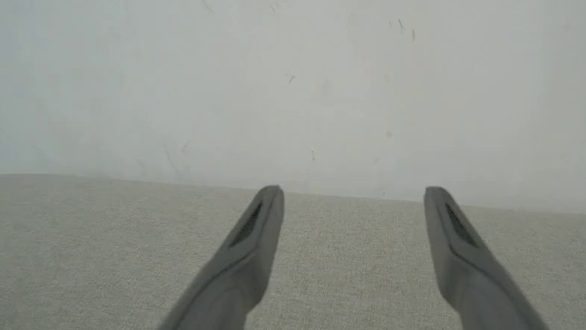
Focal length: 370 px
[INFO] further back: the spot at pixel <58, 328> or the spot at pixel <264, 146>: the spot at pixel <264, 146>
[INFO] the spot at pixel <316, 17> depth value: 51.9 centimeters
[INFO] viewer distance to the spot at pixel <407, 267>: 32.4 centimeters
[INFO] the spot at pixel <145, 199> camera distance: 50.2 centimeters
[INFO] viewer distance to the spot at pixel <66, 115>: 72.7 centimeters
